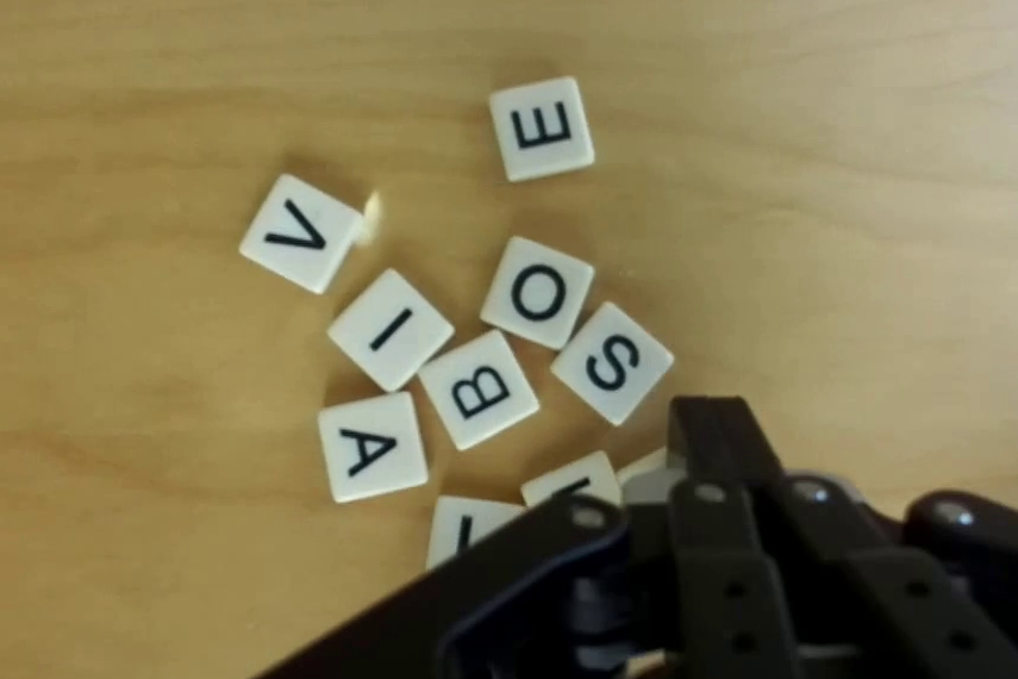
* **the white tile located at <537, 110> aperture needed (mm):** 19
